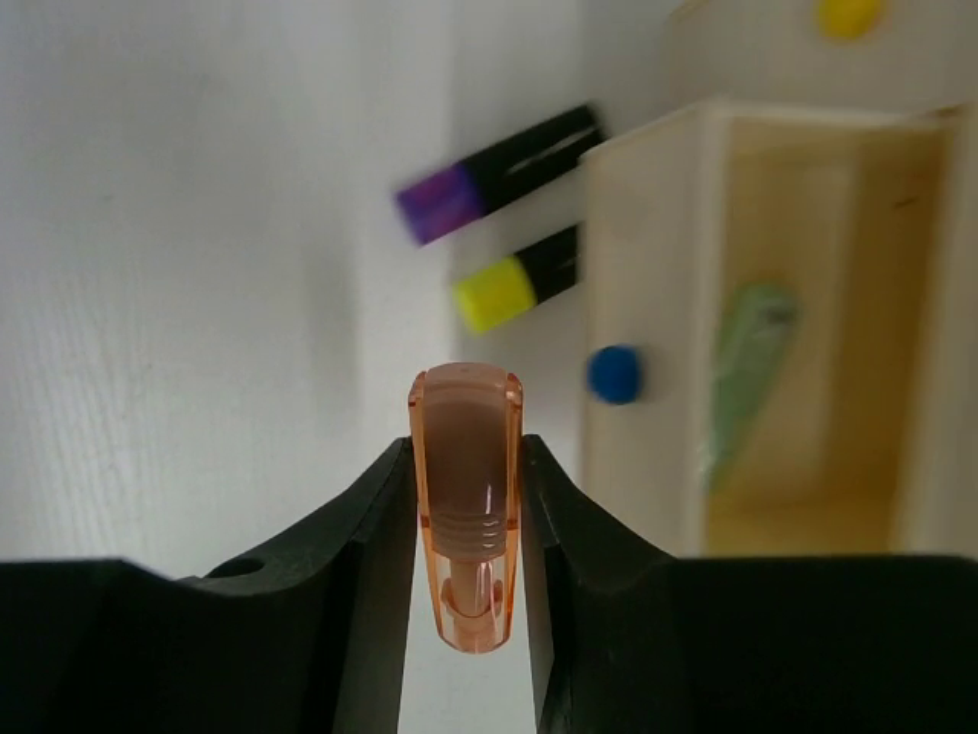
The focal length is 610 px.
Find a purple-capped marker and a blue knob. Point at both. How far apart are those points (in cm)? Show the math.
Purple-capped marker: pixel (497, 175), depth ≈ 27.1 cm
Blue knob: pixel (615, 375), depth ≈ 18.8 cm
Offset across the image ≈ 9.6 cm
Depth offset = 27.1 - 18.8 = 8.3 cm
Distance = sqrt(offset across the image^2 + depth offset^2) = sqrt(9.6^2 + 8.3^2) = 12.7 cm
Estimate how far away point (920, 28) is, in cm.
16.9
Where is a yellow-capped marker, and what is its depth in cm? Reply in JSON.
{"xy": [518, 276], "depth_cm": 28.2}
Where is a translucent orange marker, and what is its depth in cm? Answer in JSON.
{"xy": [466, 506], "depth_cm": 14.2}
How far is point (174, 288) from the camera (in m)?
0.259
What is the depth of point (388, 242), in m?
0.278
